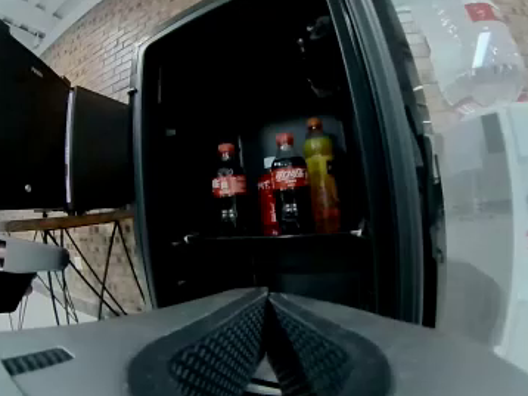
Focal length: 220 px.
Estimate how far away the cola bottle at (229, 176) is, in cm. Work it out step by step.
Physical size ≈ 16.4 cm
Edge pixels: (229, 144), (229, 235)
Size in pixels = 235 − 144 = 91 px
Depth = focal length × physical size ÷ size in pixels = 220 × 16.4 ÷ 91 = 39.6 cm
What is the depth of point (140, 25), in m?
1.093
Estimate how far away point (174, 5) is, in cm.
102.4
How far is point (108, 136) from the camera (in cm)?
78.7
